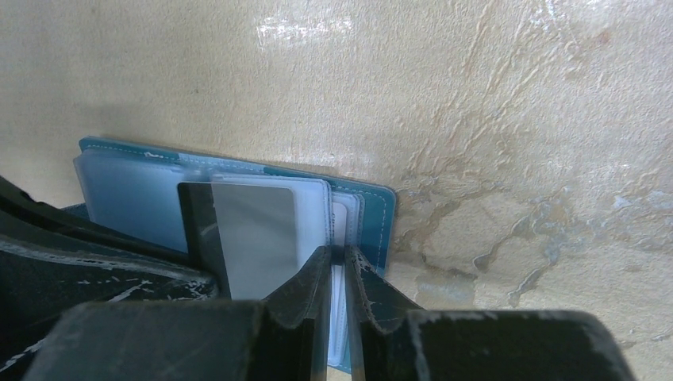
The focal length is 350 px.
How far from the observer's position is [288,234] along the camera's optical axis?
6.02 inches

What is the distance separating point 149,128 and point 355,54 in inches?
4.21

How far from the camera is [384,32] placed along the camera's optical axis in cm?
11.6

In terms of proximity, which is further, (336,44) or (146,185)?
(146,185)

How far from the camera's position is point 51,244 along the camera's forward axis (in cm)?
11.8

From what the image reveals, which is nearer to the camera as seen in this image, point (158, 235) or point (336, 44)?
point (336, 44)

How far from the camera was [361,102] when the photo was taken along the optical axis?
12.8 cm

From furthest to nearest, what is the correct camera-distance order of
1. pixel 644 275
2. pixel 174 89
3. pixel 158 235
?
1. pixel 158 235
2. pixel 174 89
3. pixel 644 275

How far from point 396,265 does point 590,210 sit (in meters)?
0.076

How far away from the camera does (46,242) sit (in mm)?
117

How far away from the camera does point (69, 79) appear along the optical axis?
167 mm

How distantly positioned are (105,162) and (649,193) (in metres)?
0.221

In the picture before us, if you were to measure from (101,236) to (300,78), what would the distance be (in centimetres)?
10.3

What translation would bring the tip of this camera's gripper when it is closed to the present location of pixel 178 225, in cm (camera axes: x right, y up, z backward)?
(-7.7, 1.2, -1.8)

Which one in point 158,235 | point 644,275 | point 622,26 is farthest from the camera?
point 158,235

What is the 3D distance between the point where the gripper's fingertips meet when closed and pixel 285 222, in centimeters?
2.7

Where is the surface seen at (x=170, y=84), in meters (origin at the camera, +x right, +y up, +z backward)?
(-0.076, 0.049, -0.150)

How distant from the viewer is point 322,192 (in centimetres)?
14.2

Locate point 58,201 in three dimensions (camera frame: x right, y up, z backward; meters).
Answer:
(-0.175, -0.004, -0.209)

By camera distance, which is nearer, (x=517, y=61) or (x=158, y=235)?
(x=517, y=61)

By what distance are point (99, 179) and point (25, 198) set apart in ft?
0.124

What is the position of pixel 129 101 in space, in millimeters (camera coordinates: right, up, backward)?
(-100, 44, -161)

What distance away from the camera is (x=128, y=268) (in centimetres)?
13.7

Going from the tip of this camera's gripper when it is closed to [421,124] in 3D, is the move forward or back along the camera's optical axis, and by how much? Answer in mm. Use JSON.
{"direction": "back", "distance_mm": 24}

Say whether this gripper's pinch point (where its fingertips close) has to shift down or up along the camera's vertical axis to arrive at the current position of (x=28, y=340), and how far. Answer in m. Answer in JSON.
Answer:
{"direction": "down", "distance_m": 0.025}

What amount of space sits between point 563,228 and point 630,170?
2.8 centimetres

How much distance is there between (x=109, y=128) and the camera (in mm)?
172
